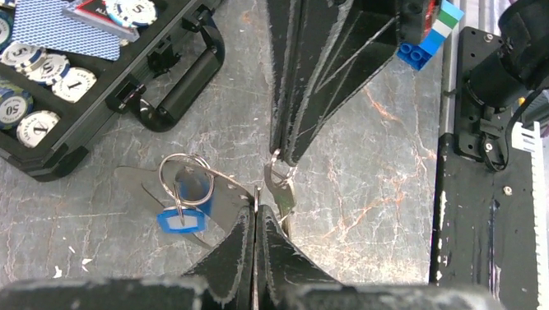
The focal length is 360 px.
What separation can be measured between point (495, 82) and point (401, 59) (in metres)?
0.11

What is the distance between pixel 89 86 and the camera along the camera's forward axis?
0.33 meters

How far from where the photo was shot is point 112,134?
1.193 feet

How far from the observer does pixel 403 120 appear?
437mm

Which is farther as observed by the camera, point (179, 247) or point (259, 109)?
point (259, 109)

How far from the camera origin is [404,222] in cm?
38.5

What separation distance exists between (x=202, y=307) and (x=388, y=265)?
366 mm

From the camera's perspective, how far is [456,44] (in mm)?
498

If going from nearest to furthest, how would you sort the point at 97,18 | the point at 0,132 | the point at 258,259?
the point at 258,259 < the point at 0,132 < the point at 97,18

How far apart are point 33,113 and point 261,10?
11.39 inches

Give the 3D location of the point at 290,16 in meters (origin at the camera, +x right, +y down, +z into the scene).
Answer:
(0.006, -0.053, 0.140)

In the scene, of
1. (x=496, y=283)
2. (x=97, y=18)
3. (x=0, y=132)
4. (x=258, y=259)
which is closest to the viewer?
(x=258, y=259)

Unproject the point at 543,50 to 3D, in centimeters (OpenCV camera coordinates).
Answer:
(26.1, -10.1, 35.7)

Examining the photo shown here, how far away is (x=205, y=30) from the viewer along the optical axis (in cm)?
38.2

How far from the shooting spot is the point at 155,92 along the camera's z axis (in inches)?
15.25

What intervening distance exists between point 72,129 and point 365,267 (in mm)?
304

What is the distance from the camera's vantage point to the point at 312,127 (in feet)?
0.56

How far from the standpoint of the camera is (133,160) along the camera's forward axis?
0.36 meters

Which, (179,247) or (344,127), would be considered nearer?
(179,247)

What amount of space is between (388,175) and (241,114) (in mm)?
178

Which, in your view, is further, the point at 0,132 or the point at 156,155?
the point at 156,155

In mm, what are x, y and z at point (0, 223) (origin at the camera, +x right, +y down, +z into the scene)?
(-251, 62, 311)
